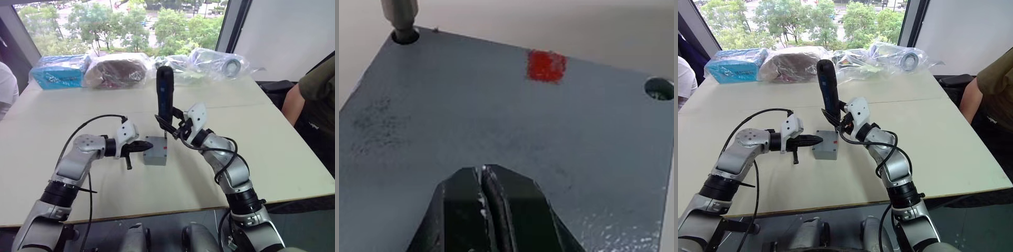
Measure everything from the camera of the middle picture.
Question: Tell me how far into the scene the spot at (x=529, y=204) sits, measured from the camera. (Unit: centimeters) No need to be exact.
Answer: Roughly 8 centimeters.

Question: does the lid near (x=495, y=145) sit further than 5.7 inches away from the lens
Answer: no

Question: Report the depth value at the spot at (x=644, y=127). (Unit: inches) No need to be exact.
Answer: The depth is 5 inches.

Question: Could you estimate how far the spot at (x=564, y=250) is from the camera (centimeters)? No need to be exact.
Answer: 7 centimeters.

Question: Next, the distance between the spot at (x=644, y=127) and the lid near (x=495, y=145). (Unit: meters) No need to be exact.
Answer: Somewhere around 0.04 meters.

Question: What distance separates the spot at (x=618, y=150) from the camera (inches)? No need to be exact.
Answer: Roughly 4 inches from the viewpoint.

